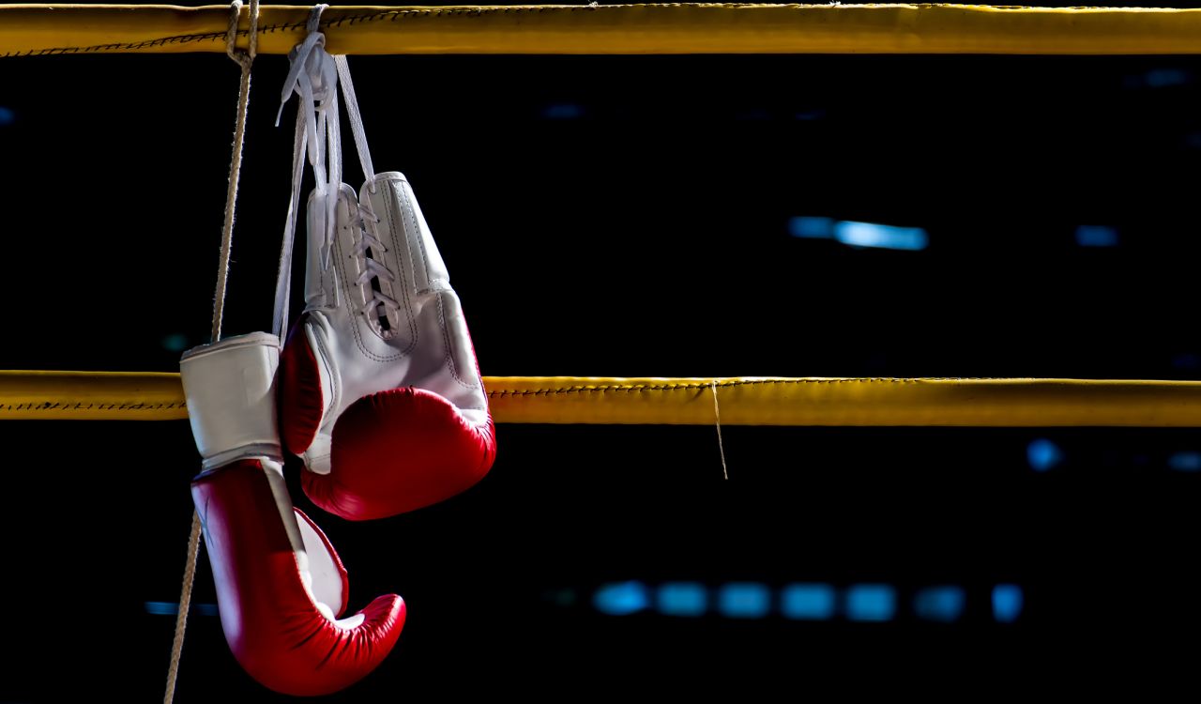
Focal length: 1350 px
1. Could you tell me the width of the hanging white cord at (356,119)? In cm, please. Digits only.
0.9
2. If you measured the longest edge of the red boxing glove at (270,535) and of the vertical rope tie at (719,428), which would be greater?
red boxing glove
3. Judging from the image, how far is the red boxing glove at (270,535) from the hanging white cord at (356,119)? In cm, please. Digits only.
36.2
